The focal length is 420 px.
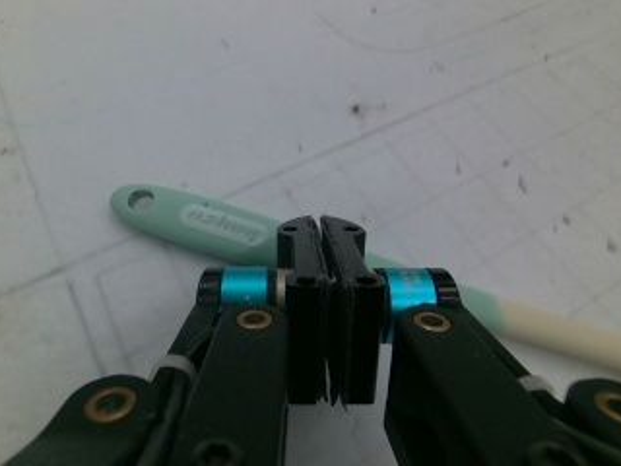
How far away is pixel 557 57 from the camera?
17.7 centimetres

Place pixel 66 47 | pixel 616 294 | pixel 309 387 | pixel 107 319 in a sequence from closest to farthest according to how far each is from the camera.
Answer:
pixel 309 387 → pixel 107 319 → pixel 616 294 → pixel 66 47

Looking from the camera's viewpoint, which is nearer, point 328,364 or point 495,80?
point 328,364

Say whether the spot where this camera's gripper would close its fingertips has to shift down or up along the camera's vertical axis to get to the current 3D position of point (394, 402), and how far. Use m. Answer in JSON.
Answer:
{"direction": "down", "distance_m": 0.022}

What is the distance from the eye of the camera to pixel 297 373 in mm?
76

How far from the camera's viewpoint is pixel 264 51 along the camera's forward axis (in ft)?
0.523

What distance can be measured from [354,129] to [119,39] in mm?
96

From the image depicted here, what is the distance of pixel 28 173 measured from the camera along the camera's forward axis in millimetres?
122

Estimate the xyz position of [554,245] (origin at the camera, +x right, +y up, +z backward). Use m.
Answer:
(0.073, -0.004, -0.132)

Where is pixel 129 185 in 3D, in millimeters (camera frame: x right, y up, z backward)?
(-54, 14, -122)

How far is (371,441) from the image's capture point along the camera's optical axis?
0.325 feet

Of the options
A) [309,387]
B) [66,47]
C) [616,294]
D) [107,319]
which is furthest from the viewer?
[66,47]

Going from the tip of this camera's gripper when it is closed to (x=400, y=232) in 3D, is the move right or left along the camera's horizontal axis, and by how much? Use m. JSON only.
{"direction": "right", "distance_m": 0.026}

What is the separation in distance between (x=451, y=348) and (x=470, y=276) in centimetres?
6.4

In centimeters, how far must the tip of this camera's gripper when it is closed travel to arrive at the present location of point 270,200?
2.5

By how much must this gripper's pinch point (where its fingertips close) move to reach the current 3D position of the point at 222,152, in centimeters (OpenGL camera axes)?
(-2.9, 3.3, -2.0)

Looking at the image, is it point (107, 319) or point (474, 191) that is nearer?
point (107, 319)

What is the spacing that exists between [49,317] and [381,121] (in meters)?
0.119

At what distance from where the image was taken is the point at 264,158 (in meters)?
0.135

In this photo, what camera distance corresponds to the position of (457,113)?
155 millimetres

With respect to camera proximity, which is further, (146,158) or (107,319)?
(146,158)

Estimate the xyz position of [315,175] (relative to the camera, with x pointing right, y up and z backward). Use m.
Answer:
(0.001, 0.018, -0.134)

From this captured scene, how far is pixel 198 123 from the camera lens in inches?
5.46

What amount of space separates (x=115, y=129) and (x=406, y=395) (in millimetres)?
119

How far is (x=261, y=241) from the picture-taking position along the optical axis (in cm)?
10.1

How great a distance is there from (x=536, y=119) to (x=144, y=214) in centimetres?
13.9

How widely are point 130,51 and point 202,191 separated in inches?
2.74
